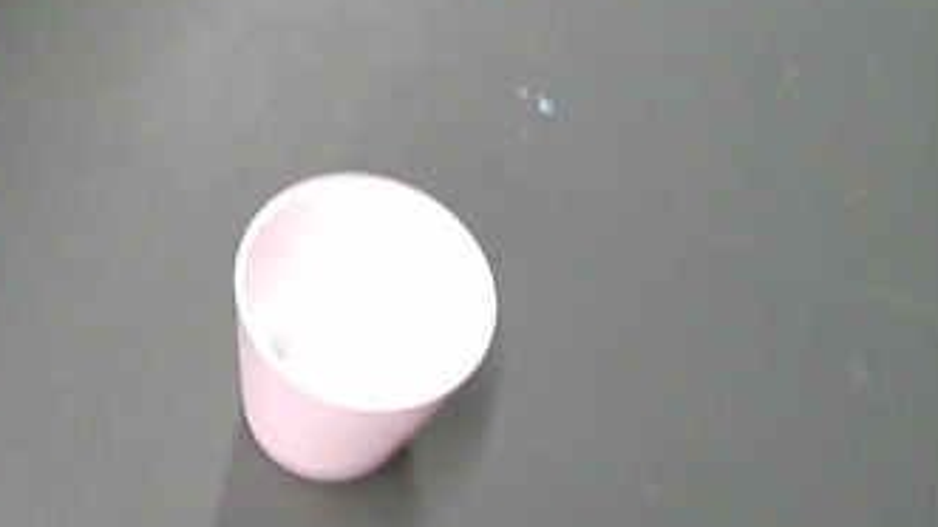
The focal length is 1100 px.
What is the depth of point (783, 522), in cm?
39.0
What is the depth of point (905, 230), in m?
0.467
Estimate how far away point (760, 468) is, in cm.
40.0
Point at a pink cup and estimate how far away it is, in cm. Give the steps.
Position in the image: (364, 281)
Edges: (365, 174), (365, 474)
Size in the image = 474 - 174 = 300 px
True size ≈ 9.4 cm
Depth = focal length * true size / size in the image = 1100 * 9.4 / 300 = 34.5 cm
